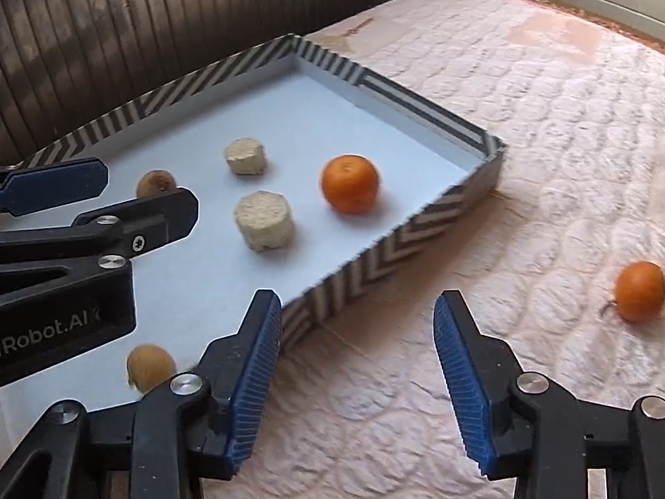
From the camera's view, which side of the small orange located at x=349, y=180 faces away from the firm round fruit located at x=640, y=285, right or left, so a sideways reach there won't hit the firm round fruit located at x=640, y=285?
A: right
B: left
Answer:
B: left
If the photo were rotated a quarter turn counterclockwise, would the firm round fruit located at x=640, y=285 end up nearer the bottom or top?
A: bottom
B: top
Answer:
B: top
